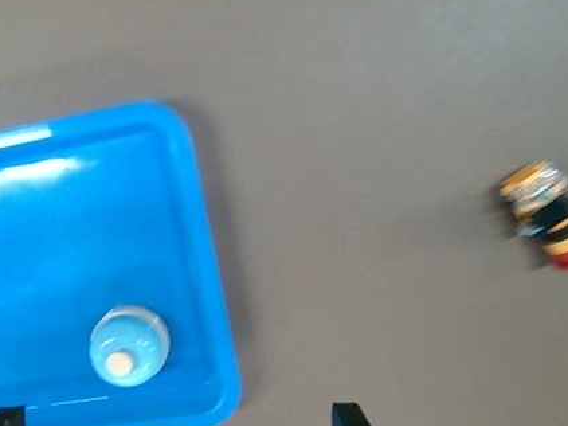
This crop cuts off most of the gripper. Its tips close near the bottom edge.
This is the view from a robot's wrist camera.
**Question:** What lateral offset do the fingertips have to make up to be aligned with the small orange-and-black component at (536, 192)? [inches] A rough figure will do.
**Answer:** That's 9 in to the right.

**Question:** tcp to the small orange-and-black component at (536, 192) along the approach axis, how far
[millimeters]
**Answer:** Something like 205 mm.

